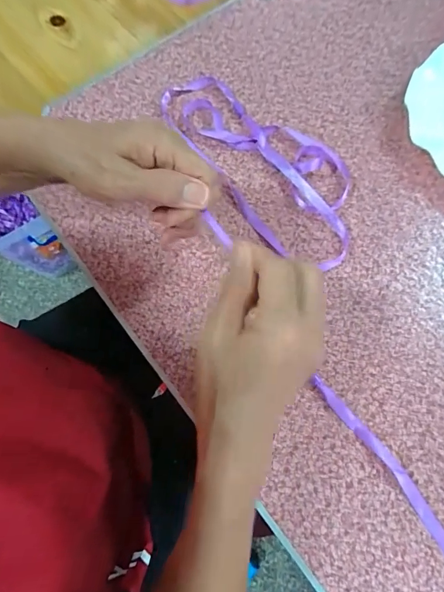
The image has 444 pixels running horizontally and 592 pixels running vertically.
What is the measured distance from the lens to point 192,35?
45.6 centimetres

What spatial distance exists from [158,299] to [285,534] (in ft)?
0.74

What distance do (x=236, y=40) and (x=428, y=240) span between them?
0.32 m

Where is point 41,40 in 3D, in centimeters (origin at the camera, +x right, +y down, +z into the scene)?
(-21.1, -30.6, 52.1)

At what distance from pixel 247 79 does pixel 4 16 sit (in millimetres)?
339

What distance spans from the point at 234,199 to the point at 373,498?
299 mm

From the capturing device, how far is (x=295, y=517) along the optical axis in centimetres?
26.4

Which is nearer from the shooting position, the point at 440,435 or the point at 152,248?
the point at 440,435

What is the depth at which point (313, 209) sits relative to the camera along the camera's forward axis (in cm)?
35.5

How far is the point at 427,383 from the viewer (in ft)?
0.94

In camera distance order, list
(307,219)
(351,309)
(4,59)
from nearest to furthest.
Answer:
(351,309), (307,219), (4,59)

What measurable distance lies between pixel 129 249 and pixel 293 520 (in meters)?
0.28

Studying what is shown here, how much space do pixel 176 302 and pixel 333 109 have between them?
266 mm

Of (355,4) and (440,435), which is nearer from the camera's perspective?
(440,435)

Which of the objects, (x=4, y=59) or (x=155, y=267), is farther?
(x=4, y=59)

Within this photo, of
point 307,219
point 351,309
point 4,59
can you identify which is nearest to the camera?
point 351,309

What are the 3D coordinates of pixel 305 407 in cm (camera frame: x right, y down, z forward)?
(7.5, 9.9, 29.4)

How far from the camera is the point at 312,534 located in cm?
25.7

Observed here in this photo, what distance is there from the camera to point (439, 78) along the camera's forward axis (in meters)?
0.37

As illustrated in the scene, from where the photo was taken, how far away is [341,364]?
0.992ft

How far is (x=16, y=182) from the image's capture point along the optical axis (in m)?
0.32

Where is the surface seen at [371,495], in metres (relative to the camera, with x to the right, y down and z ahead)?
(0.123, 0.164, 0.262)

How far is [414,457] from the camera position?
26.7 cm
